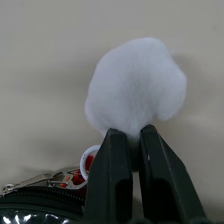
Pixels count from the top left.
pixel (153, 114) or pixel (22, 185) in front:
Pixel (153, 114).
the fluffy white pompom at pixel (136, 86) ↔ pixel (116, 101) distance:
1.0 centimetres.
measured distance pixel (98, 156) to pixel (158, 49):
5.4 centimetres.
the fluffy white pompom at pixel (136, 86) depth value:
7.8 centimetres.
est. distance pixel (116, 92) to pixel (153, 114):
1.9 centimetres.
